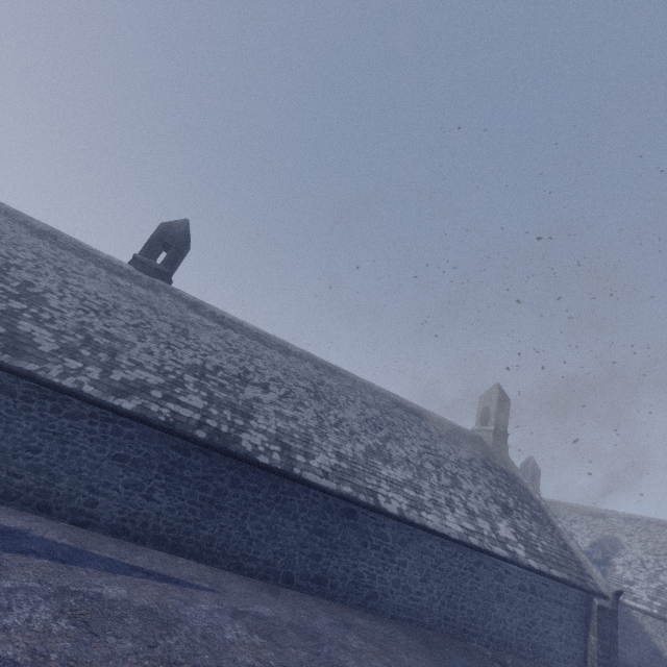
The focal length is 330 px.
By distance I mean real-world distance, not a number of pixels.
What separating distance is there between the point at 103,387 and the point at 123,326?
12.2 feet

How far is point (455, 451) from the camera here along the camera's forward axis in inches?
704

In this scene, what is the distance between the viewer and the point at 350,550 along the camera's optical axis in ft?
34.9

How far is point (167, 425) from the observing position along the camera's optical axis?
9477mm

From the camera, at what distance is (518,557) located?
12.9 metres

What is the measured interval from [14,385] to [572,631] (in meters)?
20.8

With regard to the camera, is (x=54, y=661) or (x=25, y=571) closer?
(x=54, y=661)

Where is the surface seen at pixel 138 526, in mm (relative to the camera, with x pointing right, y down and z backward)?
(-5136, 5081, -8766)

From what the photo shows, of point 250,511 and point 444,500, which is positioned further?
point 444,500

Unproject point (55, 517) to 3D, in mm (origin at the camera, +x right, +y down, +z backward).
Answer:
(-6832, 4525, -8203)

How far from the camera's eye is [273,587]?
9375mm

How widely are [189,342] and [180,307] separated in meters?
3.18

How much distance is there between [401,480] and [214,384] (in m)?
8.15

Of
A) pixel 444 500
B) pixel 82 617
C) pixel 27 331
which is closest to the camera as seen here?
pixel 82 617

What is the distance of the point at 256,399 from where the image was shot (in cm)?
1272

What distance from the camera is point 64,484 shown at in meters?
8.44

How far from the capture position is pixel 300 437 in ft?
39.9

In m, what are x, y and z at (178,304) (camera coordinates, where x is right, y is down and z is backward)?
(-7.61, -1.41, -16.39)

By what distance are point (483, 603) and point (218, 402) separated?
38.6 feet

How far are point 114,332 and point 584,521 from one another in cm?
3644

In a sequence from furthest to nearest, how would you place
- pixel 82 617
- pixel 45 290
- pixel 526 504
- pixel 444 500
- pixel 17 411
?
1. pixel 526 504
2. pixel 444 500
3. pixel 45 290
4. pixel 17 411
5. pixel 82 617

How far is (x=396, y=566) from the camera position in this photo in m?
11.1

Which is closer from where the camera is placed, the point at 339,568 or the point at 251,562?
the point at 251,562
